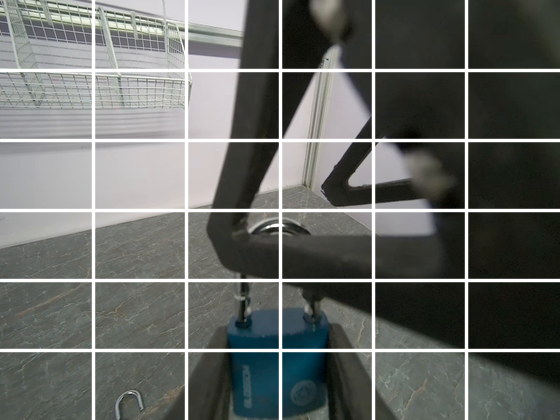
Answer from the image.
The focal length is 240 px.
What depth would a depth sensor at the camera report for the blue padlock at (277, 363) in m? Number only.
0.082
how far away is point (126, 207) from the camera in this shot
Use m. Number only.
0.574
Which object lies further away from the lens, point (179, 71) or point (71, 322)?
point (179, 71)
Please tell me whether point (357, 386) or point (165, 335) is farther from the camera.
point (165, 335)
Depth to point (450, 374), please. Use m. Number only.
0.340
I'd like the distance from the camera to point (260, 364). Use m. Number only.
0.082
